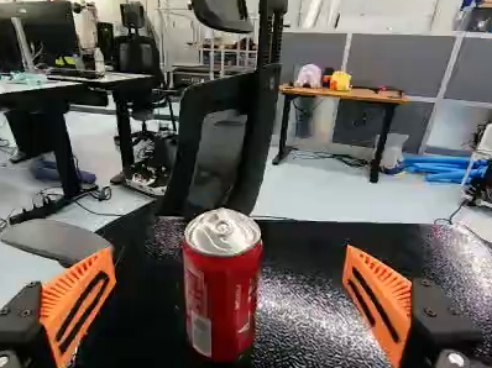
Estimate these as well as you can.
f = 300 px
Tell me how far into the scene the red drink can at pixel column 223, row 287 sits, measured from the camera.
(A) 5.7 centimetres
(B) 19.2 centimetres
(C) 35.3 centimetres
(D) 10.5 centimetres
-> B
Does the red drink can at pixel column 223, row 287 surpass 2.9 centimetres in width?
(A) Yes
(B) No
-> A
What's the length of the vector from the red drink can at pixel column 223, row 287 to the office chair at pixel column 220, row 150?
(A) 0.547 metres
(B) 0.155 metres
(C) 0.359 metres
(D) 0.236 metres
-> C
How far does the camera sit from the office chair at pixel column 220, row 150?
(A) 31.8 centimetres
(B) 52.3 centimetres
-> B
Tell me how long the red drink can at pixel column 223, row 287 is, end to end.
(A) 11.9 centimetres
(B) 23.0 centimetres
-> A
